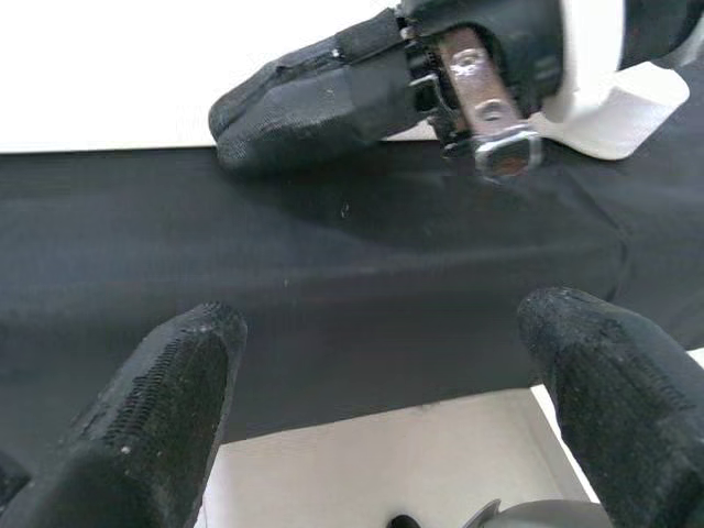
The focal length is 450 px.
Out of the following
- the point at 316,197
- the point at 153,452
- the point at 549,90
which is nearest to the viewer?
the point at 153,452

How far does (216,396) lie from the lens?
3.17 inches

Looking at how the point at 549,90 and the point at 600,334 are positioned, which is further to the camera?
the point at 549,90

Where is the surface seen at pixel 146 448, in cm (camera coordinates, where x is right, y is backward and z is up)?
(-2.8, -6.0, -2.5)

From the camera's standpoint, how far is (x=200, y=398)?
2.95 inches

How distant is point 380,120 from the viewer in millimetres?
137

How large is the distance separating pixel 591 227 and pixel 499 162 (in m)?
0.123

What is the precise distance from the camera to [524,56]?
11.9cm

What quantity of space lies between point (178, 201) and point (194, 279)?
0.033 metres

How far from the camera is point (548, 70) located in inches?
4.80

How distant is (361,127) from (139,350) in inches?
3.70

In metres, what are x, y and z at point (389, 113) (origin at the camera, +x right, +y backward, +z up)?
(0.011, -0.135, 0.045)

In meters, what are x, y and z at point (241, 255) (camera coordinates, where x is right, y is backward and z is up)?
(-0.039, -0.156, 0.003)

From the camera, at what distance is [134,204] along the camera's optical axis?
158mm

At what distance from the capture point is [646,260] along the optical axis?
21.5 centimetres

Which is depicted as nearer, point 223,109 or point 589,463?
point 589,463

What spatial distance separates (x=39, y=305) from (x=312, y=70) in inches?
4.30

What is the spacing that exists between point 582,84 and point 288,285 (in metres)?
0.108

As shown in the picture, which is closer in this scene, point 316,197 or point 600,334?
point 600,334

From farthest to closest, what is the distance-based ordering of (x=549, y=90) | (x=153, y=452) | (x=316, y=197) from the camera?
1. (x=316, y=197)
2. (x=549, y=90)
3. (x=153, y=452)

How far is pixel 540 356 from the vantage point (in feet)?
0.296

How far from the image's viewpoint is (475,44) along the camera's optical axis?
0.118m

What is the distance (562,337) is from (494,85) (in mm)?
67
